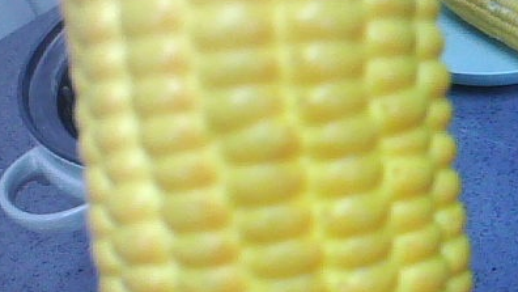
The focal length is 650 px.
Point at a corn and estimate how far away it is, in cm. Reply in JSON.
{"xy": [281, 244], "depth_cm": 7.1}
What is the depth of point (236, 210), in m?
0.07
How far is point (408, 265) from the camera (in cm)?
7.7
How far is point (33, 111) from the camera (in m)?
0.36
